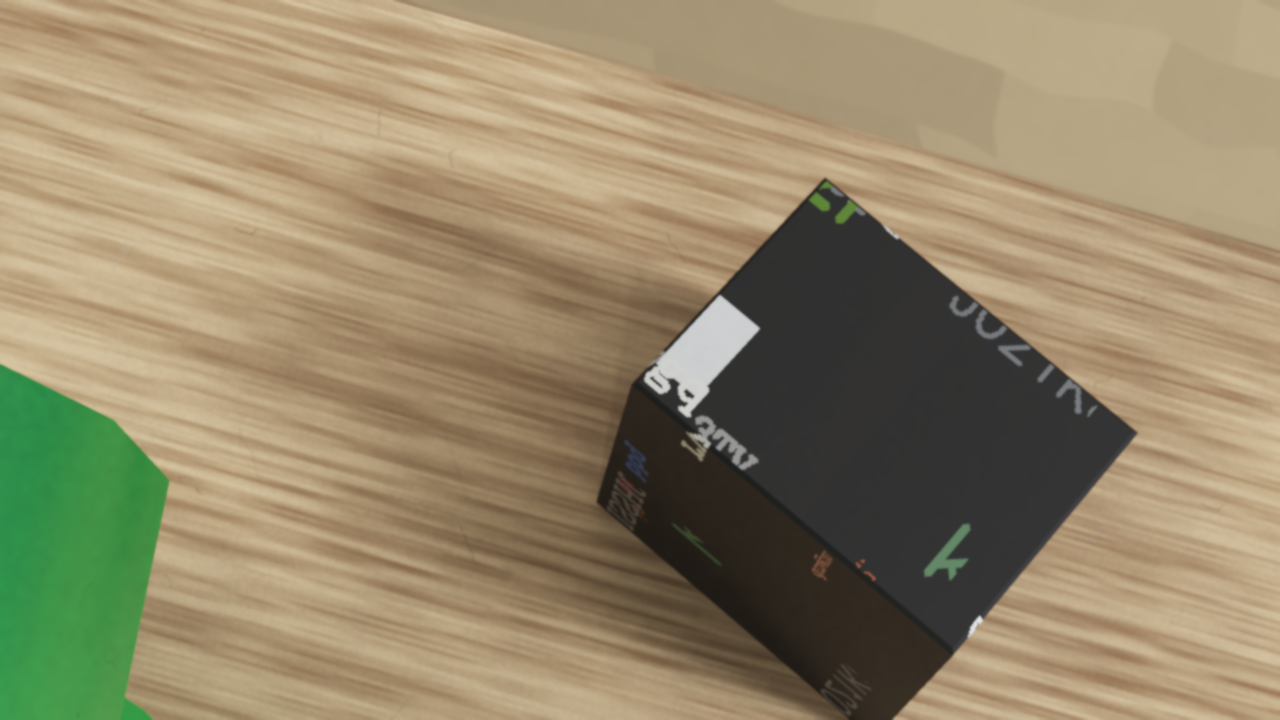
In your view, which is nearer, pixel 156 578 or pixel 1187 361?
pixel 156 578

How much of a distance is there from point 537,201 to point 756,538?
0.103 metres

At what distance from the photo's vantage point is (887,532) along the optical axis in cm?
41.0

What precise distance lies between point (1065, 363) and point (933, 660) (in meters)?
0.106

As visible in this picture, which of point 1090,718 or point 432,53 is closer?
point 1090,718

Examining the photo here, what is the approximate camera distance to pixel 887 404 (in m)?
0.418

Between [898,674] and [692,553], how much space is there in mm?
50

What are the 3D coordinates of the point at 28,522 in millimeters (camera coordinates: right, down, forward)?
(-63, 17, 258)

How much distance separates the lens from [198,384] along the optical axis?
1.571 feet

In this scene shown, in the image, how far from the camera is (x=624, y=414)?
429 mm

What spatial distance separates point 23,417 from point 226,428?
0.218m

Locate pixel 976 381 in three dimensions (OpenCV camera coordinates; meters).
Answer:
(0.057, 0.004, 0.421)

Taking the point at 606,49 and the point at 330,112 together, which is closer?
the point at 330,112

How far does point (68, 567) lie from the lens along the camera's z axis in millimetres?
262

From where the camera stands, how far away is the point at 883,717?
453 mm

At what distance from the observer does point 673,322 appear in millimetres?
493

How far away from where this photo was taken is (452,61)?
508mm

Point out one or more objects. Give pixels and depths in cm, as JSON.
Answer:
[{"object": "box", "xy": [853, 456], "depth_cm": 41.4}]
